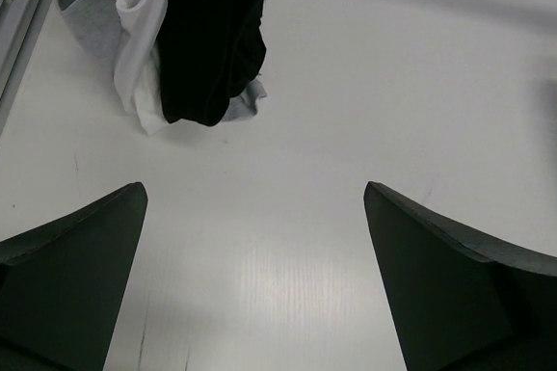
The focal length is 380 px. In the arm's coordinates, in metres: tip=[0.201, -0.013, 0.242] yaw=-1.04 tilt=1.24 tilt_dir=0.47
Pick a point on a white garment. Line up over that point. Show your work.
White garment: at (135, 35)
Spot straight below the gripper: (218, 247)
Error right in the image ≈ -0.074 m
Error up in the image ≈ 0.140 m
Image right, in the arm's axes = (cos(yaw), sin(yaw)) = (cos(-1.04), sin(-1.04)) = (0.506, -0.862)
Image up, in the arm's axes = (-sin(yaw), cos(yaw)) = (0.862, 0.506)
Move = error right × image right + error up × image up = -0.074 × (0.506, -0.862) + 0.140 × (0.862, 0.506) = (0.083, 0.135) m
Target = tip + move = (0.201, -0.013) + (0.083, 0.135) = (0.284, 0.122) m
Length of the move = √(0.083² + 0.135²) = 0.158 m
Lined up to begin with (within 0.02 m)? 0.158 ≥ 0.02, so no
